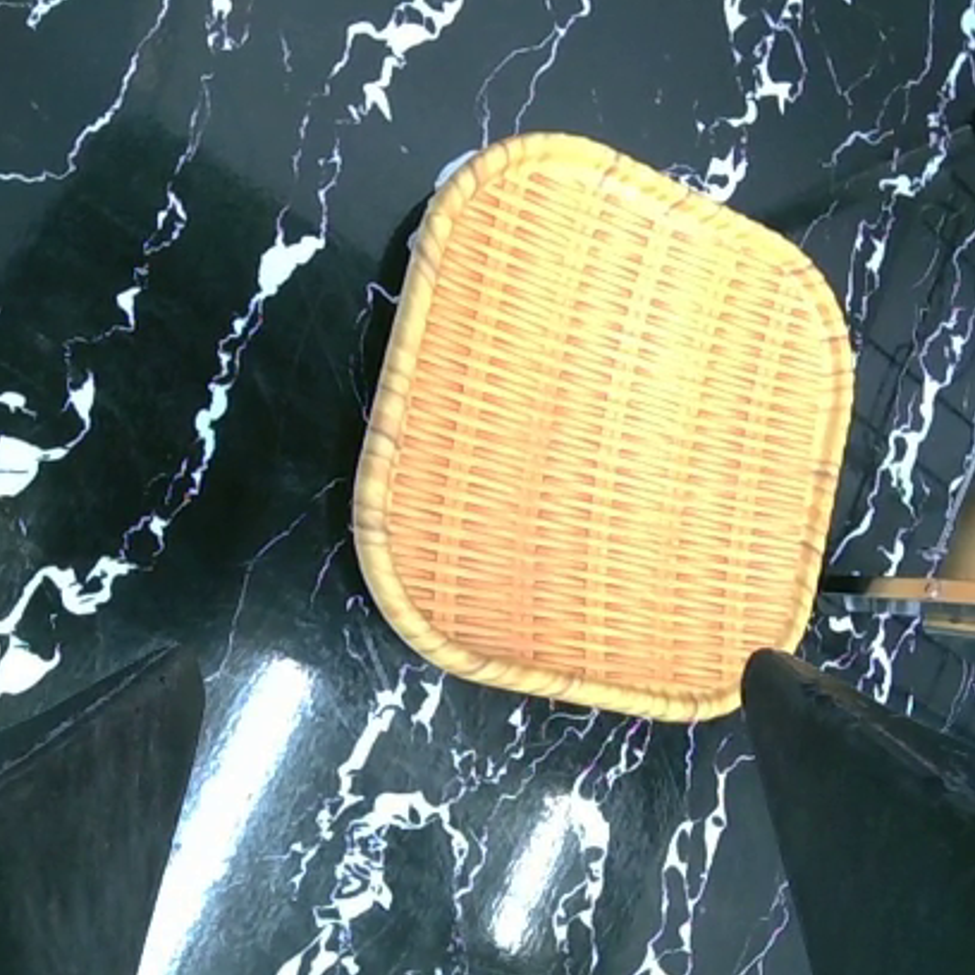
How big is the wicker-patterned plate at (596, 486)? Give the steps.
Real span: about 19.7 cm
Edge pixels: (548, 695), (667, 180)
Span in pixels = sqrt((667 - 548)^2 + (695 - 180)^2) = 529 px
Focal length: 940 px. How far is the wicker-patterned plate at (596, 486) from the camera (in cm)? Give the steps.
Distance from the camera = focal length * real span / span in pixels = 940 * 19.7 / 529 = 35.0 cm
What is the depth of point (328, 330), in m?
0.321
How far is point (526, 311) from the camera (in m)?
0.338
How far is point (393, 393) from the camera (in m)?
0.305
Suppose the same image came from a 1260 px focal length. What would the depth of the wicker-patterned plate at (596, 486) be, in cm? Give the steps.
Distance from the camera = focal length * real span / span in pixels = 1260 * 19.7 / 529 = 46.9 cm
